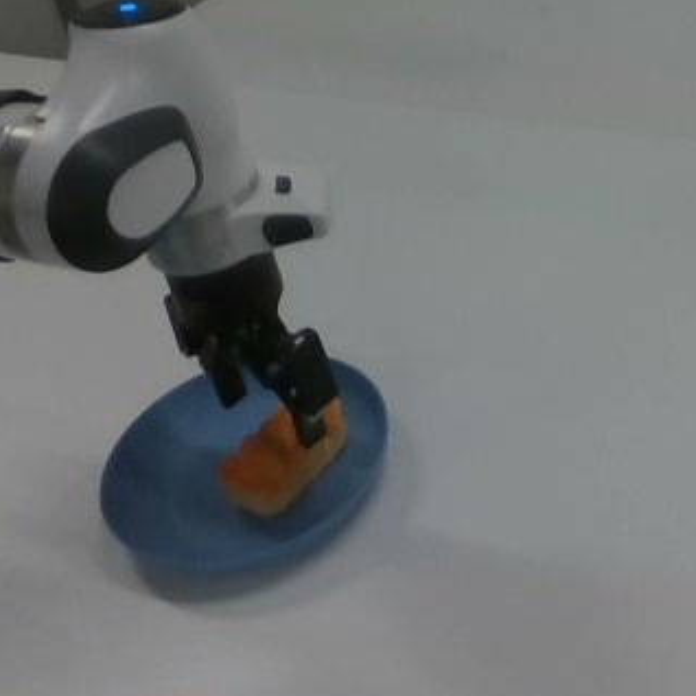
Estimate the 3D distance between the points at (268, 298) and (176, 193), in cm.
14.7
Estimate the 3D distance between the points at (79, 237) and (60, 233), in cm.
1.1
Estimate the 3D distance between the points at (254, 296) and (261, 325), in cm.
2.3
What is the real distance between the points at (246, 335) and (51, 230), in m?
0.215
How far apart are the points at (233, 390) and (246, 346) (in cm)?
10.1
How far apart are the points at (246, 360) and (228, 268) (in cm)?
7.7
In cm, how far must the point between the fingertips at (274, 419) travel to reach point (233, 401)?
4.3
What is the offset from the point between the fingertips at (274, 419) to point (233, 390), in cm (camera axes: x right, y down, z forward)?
-3.6, -1.9, 1.8
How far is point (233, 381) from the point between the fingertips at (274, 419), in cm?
4.7
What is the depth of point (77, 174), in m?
0.747
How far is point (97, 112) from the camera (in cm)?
77.1
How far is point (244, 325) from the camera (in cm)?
91.5
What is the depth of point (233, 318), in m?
0.909
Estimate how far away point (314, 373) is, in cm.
92.6
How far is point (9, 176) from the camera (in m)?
0.757
